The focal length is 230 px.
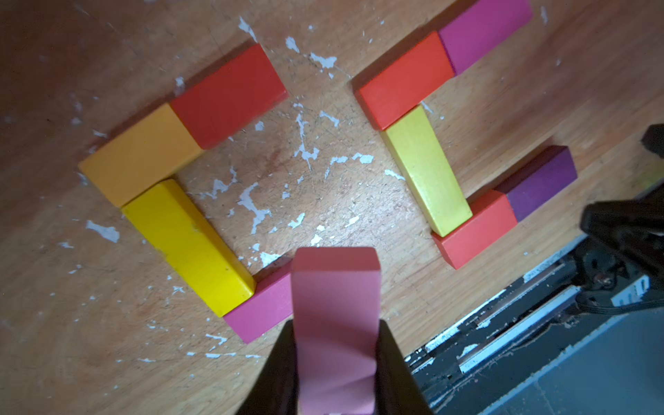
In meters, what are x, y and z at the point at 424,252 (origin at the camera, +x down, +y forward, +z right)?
(0.040, 0.194, 0.074)

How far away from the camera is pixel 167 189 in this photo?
140 mm

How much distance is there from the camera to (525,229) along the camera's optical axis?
204 mm

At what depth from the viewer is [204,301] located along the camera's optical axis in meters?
0.159

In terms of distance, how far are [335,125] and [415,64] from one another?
0.060m

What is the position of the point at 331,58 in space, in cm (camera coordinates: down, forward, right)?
(-8.6, 14.9, -0.3)

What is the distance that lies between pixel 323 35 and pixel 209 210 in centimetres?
13.0

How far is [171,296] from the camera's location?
16.9 centimetres

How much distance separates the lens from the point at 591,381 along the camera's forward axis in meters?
0.270

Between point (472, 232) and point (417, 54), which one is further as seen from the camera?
point (472, 232)

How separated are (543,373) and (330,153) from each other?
0.323 m

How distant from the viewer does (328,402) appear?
8.4 cm

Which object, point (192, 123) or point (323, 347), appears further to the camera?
point (192, 123)

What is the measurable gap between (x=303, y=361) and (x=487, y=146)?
18.7 cm

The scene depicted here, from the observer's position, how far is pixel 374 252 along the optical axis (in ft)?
0.265

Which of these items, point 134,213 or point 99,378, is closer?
point 134,213

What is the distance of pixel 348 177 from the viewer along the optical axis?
0.169 m

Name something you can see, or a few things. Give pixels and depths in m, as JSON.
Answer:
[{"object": "pink block", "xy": [335, 315], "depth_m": 0.076}]
